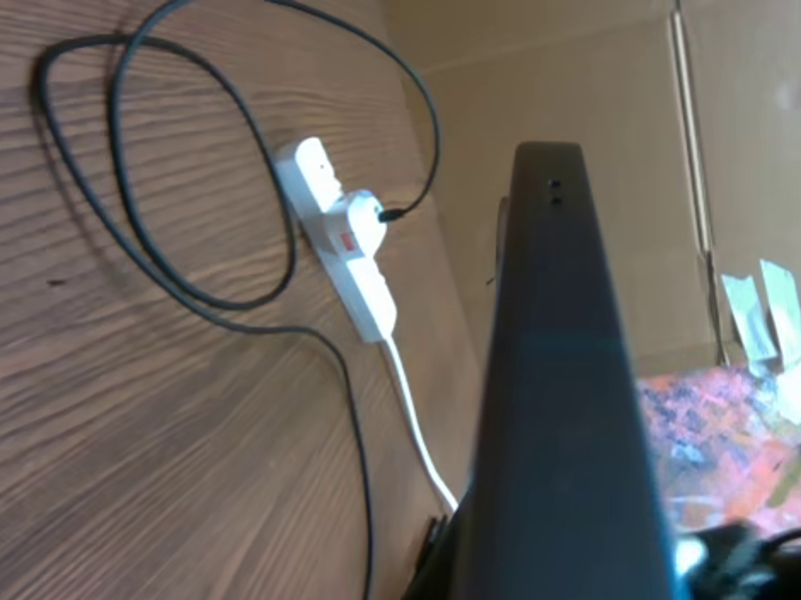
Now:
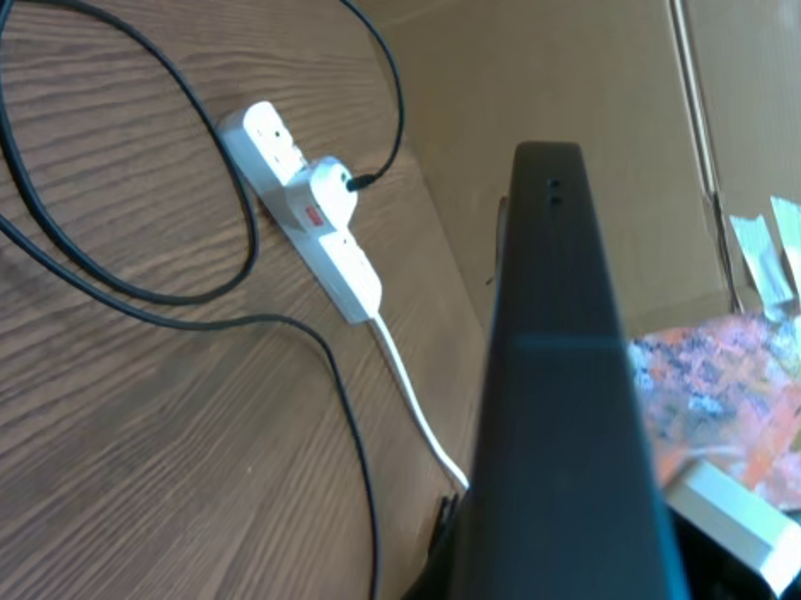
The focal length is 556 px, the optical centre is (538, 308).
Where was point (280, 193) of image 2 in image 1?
[319, 219]
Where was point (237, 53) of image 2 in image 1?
[293, 93]
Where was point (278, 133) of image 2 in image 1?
[323, 166]
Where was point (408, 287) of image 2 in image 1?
[416, 314]
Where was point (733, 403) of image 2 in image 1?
[715, 453]
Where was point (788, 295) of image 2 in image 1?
[771, 353]
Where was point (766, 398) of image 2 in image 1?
[746, 451]
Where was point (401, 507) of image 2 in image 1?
[395, 520]
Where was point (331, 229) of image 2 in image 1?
[360, 254]
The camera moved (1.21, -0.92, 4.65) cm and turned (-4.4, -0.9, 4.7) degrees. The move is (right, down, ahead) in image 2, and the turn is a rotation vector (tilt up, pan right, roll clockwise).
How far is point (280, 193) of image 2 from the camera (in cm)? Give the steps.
In image 1: (319, 219)
Lens distortion: small
Without the rotation = (319, 219) rotated by (4.4, 0.9, -4.7) degrees = (318, 193)
Parallax in x = 318 − 280 = 38 px
Pixels from centre = 318 − 538 = -220 px
Depth = (focal length × move right − pixels from centre × move ahead) ÷ parallax = (556 × 1.21 − (-220) × 4.65) ÷ 38 = (672.76 − (-1023)) ÷ 38 = 1695.76 ÷ 38 = 44.6 cm
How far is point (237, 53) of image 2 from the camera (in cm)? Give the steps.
In image 1: (293, 93)
Lens distortion: small
Without the rotation = (293, 93) rotated by (4.4, 0.9, -4.7) degrees = (277, 65)
Parallax in x = 277 − 237 = 40 px
Pixels from centre = 277 − 538 = -261 px
Depth = (focal length × move right − pixels from centre × move ahead) ÷ parallax = (556 × 1.21 − (-261) × 4.65) ÷ 40 = (672.76 − (-1213.65)) ÷ 40 = 1886.41 ÷ 40 = 47.2 cm
